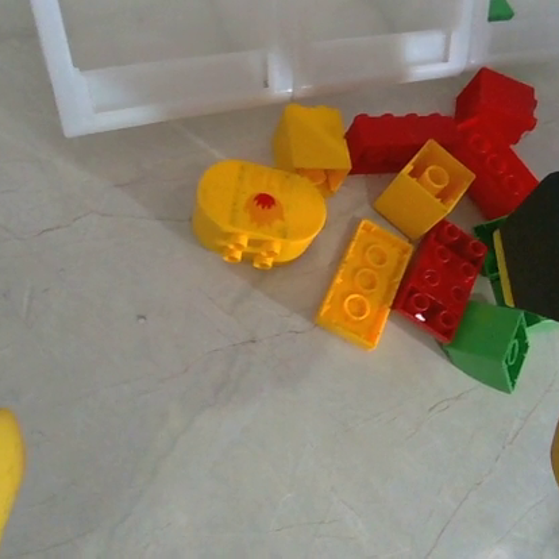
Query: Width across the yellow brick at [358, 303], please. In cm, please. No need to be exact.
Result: roughly 3 cm
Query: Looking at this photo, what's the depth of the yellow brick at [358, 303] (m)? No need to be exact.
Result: It's about 0.27 m away.
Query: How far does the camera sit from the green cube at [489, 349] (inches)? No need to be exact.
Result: About 10 in from the camera.
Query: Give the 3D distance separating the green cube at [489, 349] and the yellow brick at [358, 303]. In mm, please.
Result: Estimated: 67 mm.
